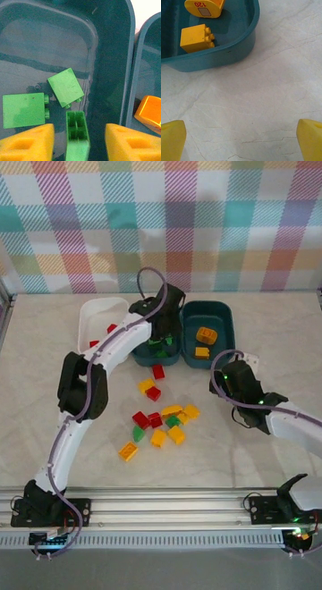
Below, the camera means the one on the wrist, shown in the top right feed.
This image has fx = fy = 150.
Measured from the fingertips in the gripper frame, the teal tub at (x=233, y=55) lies 0.9 cm to the left, 1.0 cm up and 10.9 cm forward.
